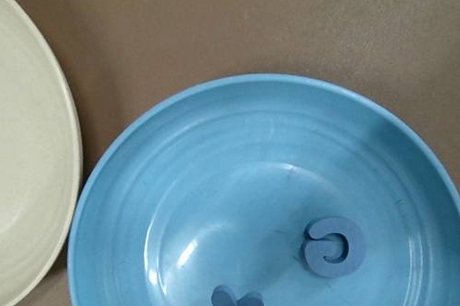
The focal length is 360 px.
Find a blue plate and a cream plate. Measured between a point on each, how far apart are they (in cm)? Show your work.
Blue plate: pixel (261, 167), depth ≈ 18.9 cm
Cream plate: pixel (0, 167), depth ≈ 20.3 cm
Gap in the image plane ≈ 14.8 cm
Depth gap = 20.3 − 18.9 = 1.4 cm
Distance = √(gap in the image plane² + depth gap²) = √(14.8² + 1.4²) = 14.9 cm
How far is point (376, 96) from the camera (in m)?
0.182
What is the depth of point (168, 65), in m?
0.189
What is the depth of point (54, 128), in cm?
19.3
